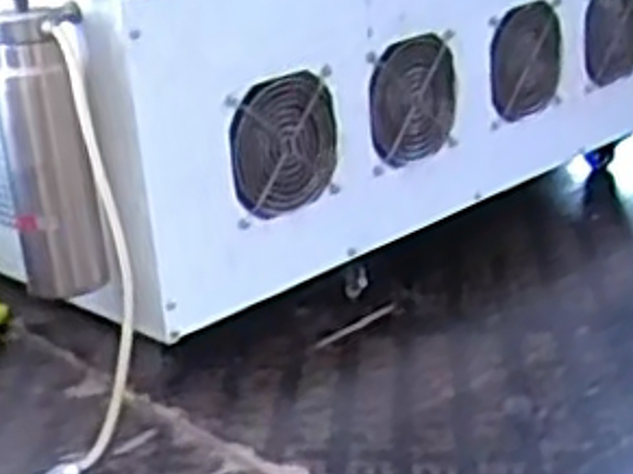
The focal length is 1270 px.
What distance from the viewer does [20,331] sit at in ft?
3.656

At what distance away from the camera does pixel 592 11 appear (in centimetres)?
130.3

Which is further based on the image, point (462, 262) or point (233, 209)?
point (462, 262)

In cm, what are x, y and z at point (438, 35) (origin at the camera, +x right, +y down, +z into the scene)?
(10.9, -18.0, 113.7)

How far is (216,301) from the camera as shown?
3.340 feet

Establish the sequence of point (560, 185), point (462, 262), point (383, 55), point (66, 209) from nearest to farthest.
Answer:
point (66, 209) → point (383, 55) → point (462, 262) → point (560, 185)

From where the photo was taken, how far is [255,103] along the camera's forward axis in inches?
39.65

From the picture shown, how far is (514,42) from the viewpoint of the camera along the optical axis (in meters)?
1.214

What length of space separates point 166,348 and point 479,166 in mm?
359

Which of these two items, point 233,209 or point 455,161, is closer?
point 233,209

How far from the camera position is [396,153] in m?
1.141

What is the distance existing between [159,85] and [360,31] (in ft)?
0.682

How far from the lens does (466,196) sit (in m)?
1.206

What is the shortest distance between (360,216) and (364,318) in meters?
0.091

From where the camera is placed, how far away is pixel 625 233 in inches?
51.64

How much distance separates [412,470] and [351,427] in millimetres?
75

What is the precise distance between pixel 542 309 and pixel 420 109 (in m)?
0.212

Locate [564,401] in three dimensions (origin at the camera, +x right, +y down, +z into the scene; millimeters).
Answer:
(190, 126, 966)

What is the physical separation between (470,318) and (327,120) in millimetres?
221

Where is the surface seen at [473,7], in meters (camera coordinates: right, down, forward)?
(0.143, -0.210, 1.159)

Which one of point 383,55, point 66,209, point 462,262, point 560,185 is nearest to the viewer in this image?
point 66,209

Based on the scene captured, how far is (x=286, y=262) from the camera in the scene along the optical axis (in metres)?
1.061

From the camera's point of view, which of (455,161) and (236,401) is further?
(455,161)
